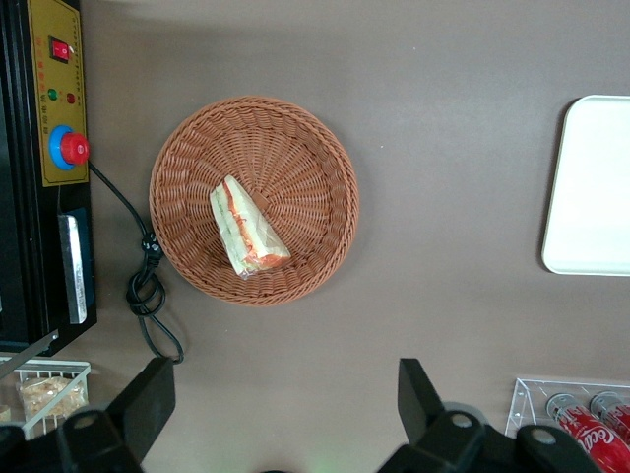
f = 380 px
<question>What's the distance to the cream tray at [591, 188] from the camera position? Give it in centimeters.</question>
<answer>~57 centimeters</answer>
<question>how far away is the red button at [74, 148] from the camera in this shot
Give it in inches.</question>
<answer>~19 inches</answer>
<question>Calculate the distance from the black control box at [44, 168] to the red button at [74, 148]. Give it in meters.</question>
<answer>~0.04 meters</answer>
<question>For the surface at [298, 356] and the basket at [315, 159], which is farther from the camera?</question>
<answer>the surface at [298, 356]</answer>
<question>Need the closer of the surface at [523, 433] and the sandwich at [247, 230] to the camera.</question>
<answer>the surface at [523, 433]</answer>
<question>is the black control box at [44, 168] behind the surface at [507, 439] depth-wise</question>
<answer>yes</answer>
